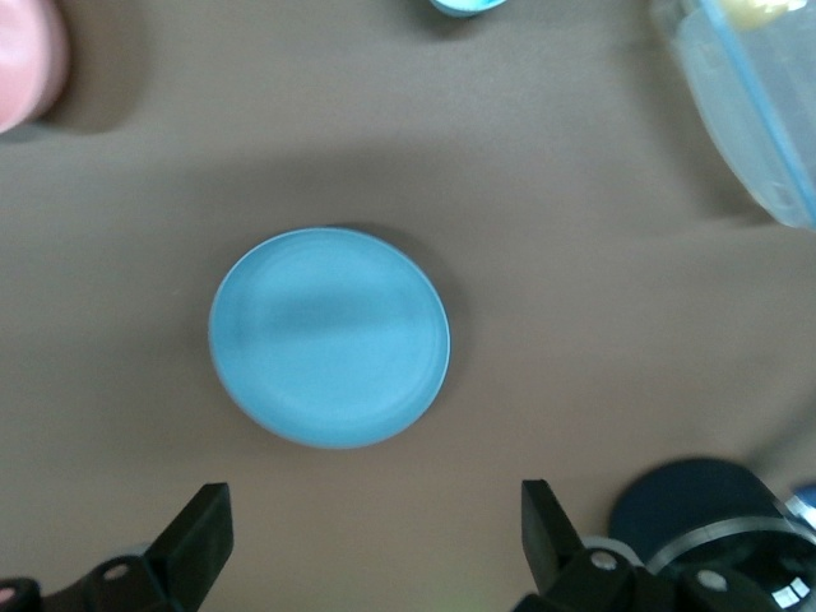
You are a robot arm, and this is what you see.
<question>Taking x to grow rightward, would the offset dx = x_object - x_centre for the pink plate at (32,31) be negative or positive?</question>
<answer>negative</answer>
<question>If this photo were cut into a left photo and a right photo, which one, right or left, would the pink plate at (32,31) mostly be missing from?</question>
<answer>right</answer>
